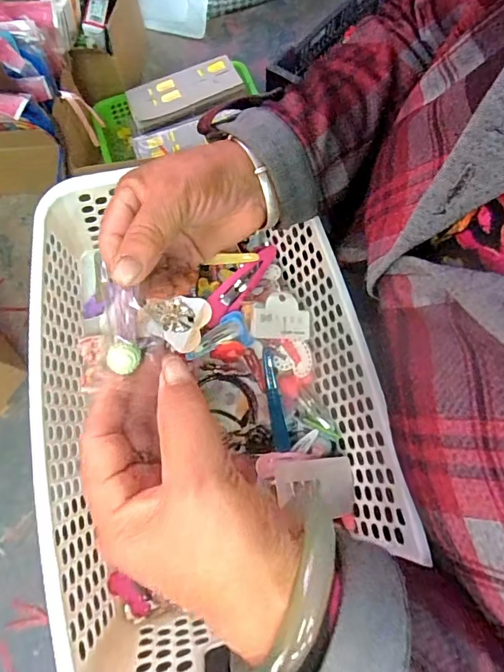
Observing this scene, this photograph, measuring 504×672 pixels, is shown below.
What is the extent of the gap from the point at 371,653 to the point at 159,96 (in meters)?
0.826

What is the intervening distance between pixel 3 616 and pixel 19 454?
0.656ft

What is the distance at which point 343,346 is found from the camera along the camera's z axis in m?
0.331

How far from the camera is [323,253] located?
32.3 centimetres

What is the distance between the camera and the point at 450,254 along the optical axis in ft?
0.720

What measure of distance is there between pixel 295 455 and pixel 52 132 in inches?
24.99

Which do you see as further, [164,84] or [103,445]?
[164,84]

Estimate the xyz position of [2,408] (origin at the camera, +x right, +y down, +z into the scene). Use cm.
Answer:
(-40.2, 9.6, 78.6)

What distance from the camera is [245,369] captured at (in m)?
0.384

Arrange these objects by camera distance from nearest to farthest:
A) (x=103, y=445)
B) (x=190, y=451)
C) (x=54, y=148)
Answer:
(x=190, y=451)
(x=103, y=445)
(x=54, y=148)

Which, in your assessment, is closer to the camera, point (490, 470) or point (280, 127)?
point (490, 470)

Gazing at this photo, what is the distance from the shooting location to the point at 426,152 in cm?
22.9

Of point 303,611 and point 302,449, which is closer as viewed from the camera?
point 303,611

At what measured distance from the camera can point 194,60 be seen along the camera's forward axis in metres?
0.947

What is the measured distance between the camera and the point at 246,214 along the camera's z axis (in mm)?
274

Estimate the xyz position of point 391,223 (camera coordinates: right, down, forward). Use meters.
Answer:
(0.074, -0.064, 0.239)

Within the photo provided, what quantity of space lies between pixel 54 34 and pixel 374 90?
61.3cm

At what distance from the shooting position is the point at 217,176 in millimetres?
245

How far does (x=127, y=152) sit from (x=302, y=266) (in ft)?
2.134

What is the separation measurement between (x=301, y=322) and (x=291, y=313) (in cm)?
1.1

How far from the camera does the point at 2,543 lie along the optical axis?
2.506 feet

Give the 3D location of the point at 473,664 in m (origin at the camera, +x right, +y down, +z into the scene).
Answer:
(0.086, 0.119, 0.224)

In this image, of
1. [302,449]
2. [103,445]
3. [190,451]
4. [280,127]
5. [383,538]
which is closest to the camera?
[190,451]
